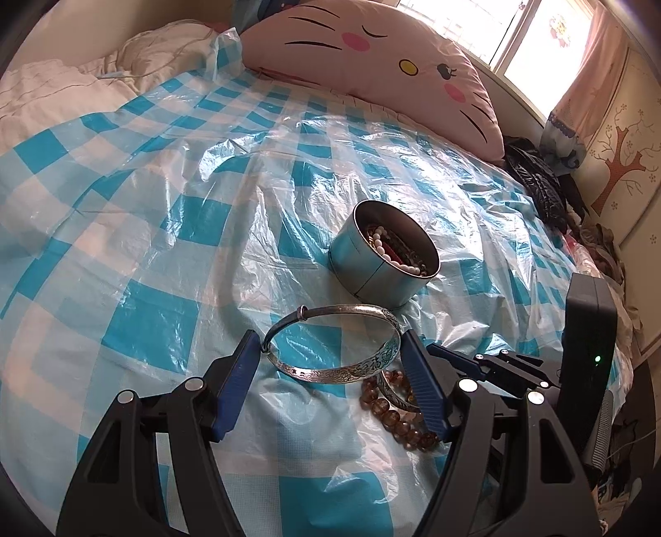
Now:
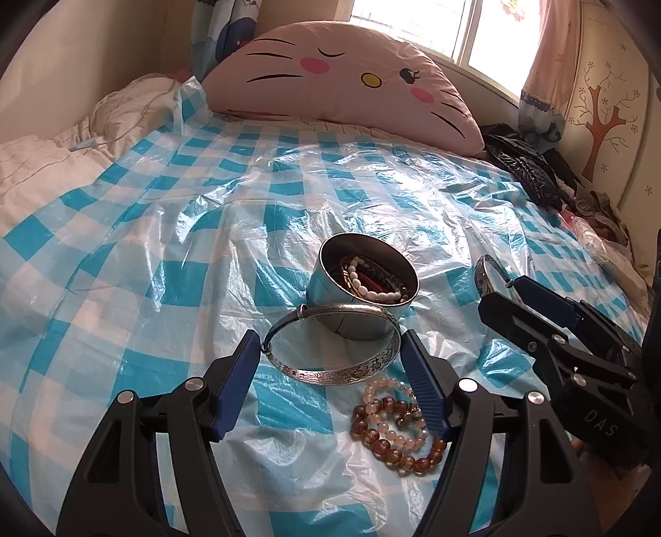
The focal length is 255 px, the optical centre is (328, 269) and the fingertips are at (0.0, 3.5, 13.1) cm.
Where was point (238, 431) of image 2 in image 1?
[255, 384]
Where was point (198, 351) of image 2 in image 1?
[212, 293]
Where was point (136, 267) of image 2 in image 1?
[154, 197]
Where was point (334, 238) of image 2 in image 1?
[364, 203]
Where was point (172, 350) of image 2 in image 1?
[183, 288]
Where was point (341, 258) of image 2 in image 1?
[366, 225]
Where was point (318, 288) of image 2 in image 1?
[344, 247]
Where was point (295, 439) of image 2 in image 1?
[311, 398]
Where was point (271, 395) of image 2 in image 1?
[289, 348]
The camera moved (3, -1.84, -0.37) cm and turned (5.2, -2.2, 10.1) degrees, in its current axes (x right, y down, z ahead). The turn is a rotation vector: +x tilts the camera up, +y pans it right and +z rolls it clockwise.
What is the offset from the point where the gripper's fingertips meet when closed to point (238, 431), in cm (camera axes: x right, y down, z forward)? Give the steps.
Same point in image 1: (255, 384)
Lens distortion: too large to triangulate
Estimated depth ≈ 12.1 cm
Right of the camera ≈ -5.3 cm
Down from the camera ≈ 9.6 cm
Offset = (right, down, depth) - fingertips = (-5.3, 9.6, 12.1) - (0.0, 3.5, 13.1) = (-5.3, 6.1, -1.0) cm
Would the fingertips close on that exact spot? no
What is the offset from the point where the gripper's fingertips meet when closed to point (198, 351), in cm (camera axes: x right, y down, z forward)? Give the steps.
Same point in image 1: (212, 293)
Lens distortion: too large to triangulate
Estimated depth ≈ 17.2 cm
Right of the camera ≈ -10.0 cm
Down from the camera ≈ 6.4 cm
Offset = (right, down, depth) - fingertips = (-10.0, 6.4, 17.2) - (0.0, 3.5, 13.1) = (-10.0, 2.9, 4.1) cm
Would the fingertips close on that exact spot? no
